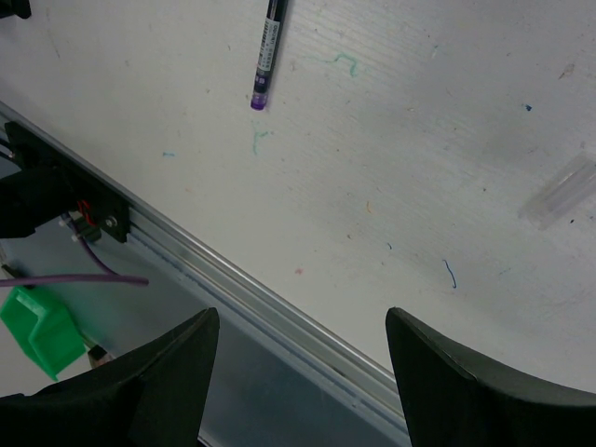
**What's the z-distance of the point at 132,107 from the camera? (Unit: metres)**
Around 0.325 m.

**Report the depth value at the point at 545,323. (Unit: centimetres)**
Around 23.2 cm.

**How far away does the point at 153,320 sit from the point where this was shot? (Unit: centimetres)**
Around 56.1 cm.

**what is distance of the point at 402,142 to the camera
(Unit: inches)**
Around 8.5 in.

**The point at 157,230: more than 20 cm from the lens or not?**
Yes.

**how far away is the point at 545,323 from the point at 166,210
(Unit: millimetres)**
Around 348 mm.

